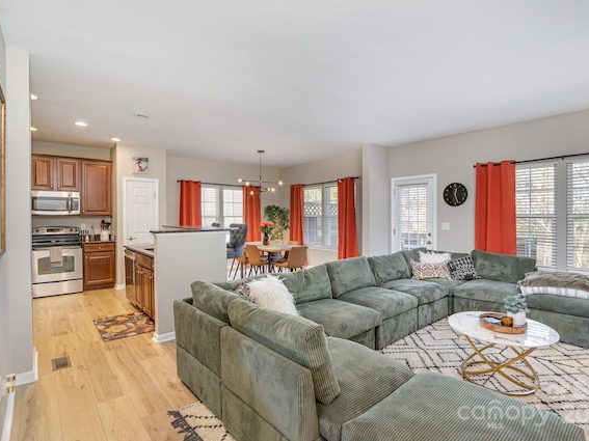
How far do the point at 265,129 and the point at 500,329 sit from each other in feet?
13.4

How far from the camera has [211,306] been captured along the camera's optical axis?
2324mm

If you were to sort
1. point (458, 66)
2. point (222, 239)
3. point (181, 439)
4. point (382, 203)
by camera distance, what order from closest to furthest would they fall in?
1. point (181, 439)
2. point (458, 66)
3. point (222, 239)
4. point (382, 203)

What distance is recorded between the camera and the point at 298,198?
842cm

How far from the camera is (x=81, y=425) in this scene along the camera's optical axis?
2.22 meters

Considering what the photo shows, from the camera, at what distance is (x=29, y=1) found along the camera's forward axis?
2164 mm

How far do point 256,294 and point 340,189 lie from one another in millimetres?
5145

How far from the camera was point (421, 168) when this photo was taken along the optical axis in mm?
5913

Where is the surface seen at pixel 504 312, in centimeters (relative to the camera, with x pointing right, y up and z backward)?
(253, -111, -375)

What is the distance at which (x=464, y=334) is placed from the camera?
2.55 metres

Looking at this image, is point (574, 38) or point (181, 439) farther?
point (574, 38)

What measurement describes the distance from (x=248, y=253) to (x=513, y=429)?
17.5 feet

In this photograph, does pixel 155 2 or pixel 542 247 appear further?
pixel 542 247

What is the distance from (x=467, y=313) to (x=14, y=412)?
3.75m

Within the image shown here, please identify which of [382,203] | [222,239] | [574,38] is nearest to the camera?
[574,38]

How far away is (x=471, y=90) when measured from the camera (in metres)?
3.49

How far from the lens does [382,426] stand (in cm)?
136

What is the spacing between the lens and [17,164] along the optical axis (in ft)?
9.06

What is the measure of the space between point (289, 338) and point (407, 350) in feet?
7.14

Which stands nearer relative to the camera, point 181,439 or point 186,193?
point 181,439

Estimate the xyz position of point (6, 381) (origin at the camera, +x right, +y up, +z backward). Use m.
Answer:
(-1.95, -1.09, -2.27)

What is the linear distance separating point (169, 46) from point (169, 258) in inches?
85.7

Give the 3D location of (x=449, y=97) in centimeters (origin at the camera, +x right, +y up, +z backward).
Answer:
(182, 145, -369)
